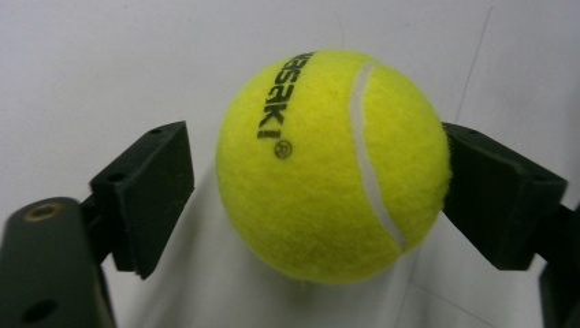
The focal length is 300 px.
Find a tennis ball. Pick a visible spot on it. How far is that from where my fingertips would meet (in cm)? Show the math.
Where the fingertips would meet: pixel (316, 181), depth ≈ 11.2 cm
Tennis ball: pixel (333, 153), depth ≈ 6.0 cm
Ahead = object depth − fingertip depth = 6.0 − 11.2 = -5.2 cm
Right of the fingertips ≈ -0.2 cm
Down from the fingertips ≈ -0.9 cm
Distance = √(ahead² + right² + down²) = √((-5.2)² + (-0.2)² + (-0.9)²) = 5.3 cm
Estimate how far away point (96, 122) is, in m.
0.12
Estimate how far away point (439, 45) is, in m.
0.17
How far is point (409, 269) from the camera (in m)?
0.12
